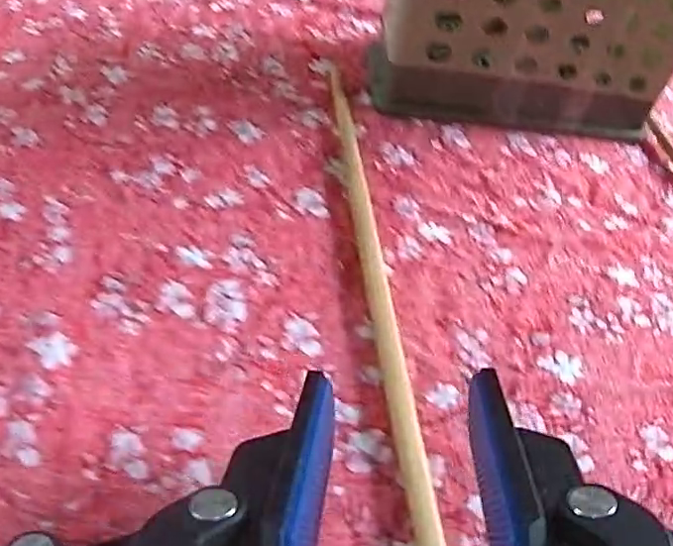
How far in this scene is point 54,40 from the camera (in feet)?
0.82

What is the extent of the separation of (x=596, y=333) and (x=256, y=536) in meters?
0.14

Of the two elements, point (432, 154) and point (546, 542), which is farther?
point (432, 154)

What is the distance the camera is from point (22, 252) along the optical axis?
0.18m

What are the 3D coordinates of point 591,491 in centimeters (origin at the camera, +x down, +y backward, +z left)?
(3.1, -7.6, -3.5)

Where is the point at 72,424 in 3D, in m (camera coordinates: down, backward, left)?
(0.040, -0.145, 0.069)

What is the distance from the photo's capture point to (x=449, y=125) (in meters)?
0.24

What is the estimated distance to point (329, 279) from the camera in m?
0.18

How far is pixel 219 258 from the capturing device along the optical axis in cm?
18.5

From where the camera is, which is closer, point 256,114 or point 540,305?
point 540,305

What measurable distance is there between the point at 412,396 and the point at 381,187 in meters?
0.08

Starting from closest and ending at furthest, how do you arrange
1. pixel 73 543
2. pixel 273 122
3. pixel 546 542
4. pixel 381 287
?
pixel 546 542 < pixel 73 543 < pixel 381 287 < pixel 273 122

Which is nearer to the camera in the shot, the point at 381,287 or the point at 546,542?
the point at 546,542

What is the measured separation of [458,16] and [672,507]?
181 mm

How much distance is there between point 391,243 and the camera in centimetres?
19.7

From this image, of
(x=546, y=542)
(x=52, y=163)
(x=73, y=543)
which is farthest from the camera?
(x=52, y=163)

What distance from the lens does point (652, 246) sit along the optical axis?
0.690 ft

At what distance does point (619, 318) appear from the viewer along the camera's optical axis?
0.612 feet

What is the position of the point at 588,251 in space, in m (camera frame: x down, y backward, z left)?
(-0.007, -0.205, -0.090)

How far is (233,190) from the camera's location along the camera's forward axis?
20.4 centimetres

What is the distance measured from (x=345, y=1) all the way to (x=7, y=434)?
10.08 inches

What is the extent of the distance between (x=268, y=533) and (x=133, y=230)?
133 mm

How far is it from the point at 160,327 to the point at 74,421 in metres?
0.04
